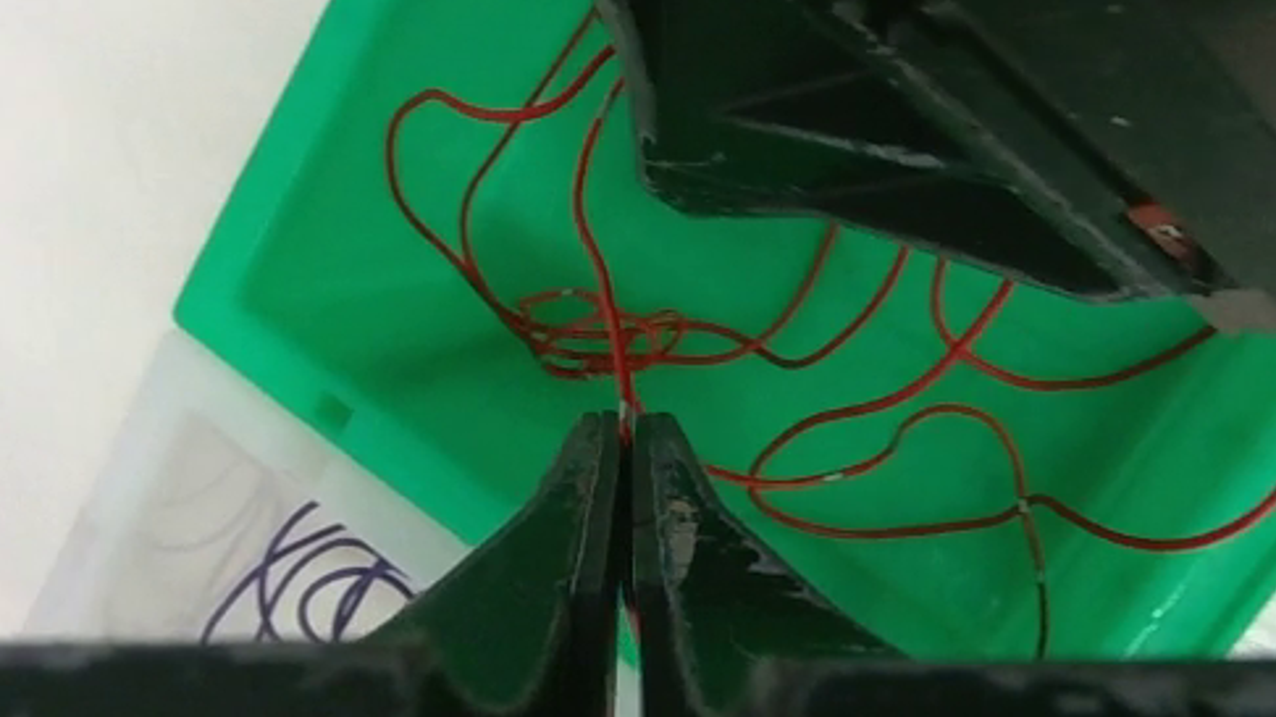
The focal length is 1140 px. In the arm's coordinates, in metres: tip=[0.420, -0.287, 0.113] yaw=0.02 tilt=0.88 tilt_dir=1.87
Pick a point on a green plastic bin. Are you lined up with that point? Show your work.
Green plastic bin: pixel (326, 300)
Spot straight below the gripper: (777, 358)
Error right in the image ≈ -0.068 m
Error up in the image ≈ 0.014 m
Image right, in the arm's axes = (cos(yaw), sin(yaw)) = (cos(0.02), sin(0.02)) = (1.000, 0.020)
Image up, in the arm's axes = (-sin(yaw), cos(yaw)) = (-0.020, 1.000)
Move = error right * image right + error up * image up = -0.068 * (1.000, 0.020) + 0.014 * (-0.020, 1.000) = (-0.068, 0.013) m
New position = tip + move = (0.420, -0.287) + (-0.068, 0.013) = (0.352, -0.274) m
Length of the move = sqrt((-0.068)^2 + 0.013^2) = 0.069 m
Lined up (within 0.02 m)? 0.069 >= 0.02, so no
